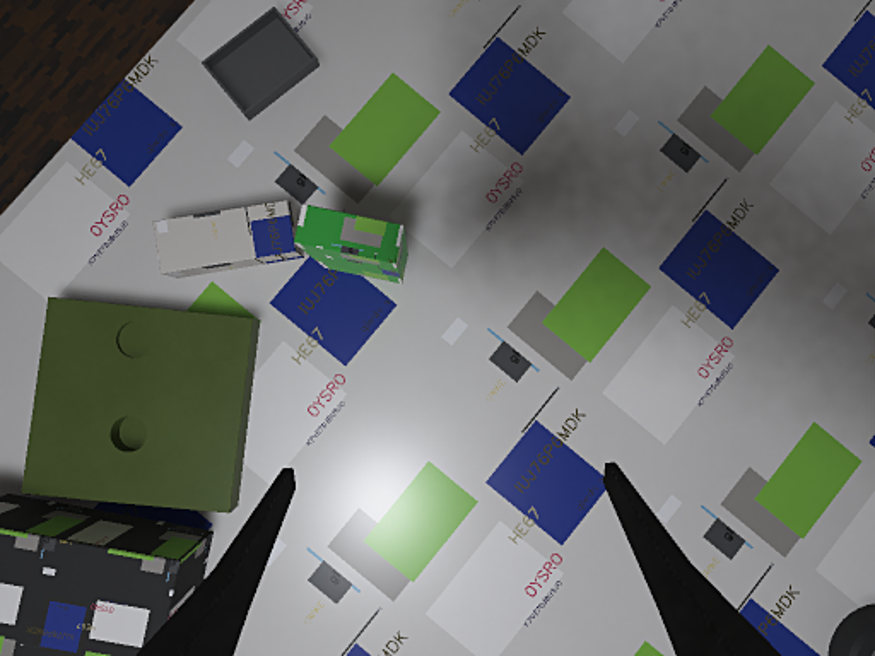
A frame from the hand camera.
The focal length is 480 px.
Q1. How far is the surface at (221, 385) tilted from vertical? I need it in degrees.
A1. 90°

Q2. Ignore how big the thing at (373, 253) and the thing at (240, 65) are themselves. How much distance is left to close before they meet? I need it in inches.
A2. 5 inches

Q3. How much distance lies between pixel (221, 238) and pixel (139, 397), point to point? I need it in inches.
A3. 5 inches

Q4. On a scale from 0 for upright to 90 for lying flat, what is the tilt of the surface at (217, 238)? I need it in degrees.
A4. 90°

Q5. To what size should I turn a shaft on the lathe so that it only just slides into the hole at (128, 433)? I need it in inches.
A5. 1 inch

